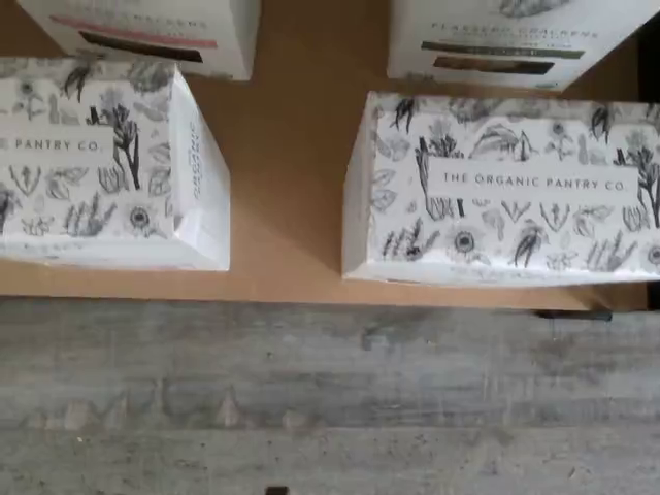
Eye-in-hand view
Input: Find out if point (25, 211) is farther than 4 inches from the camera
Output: yep
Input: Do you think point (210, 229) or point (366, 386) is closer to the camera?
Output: Point (210, 229).
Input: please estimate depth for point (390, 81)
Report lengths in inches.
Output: I'd estimate 16.4 inches.
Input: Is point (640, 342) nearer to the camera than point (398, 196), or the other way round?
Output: Point (398, 196) is the nearer one.
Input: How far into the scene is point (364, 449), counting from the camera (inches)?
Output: It's roughly 18.5 inches from the lens.
